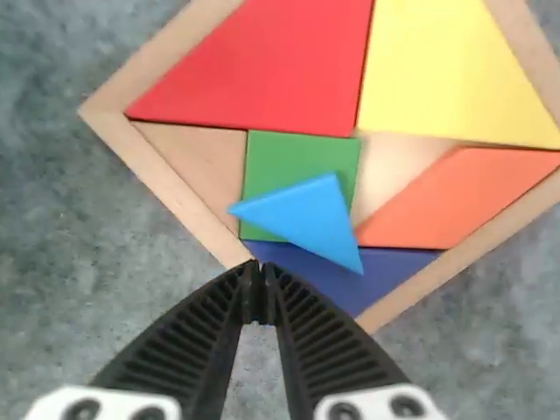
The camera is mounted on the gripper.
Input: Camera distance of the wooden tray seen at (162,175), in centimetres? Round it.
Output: 13
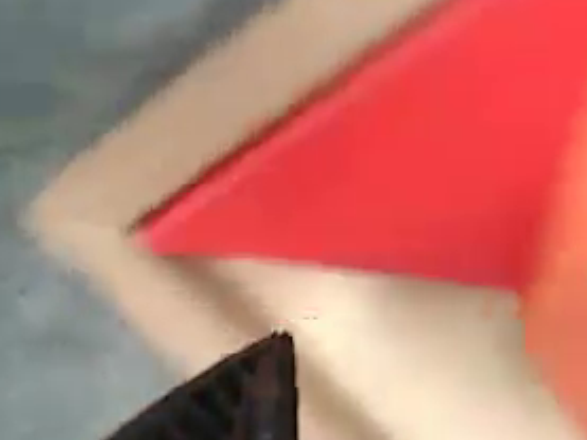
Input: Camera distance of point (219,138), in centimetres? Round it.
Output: 12
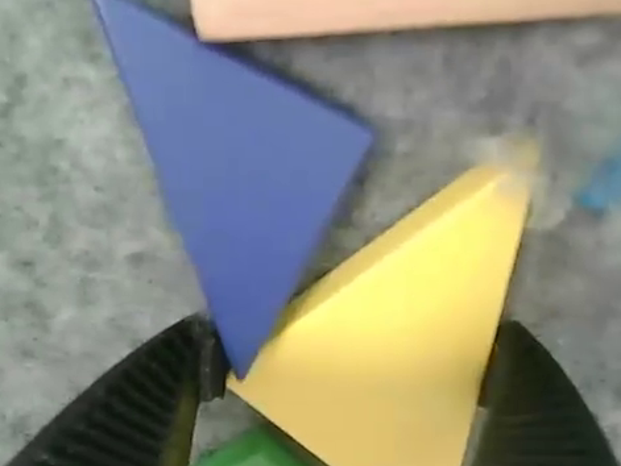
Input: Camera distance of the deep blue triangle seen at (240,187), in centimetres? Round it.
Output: 9
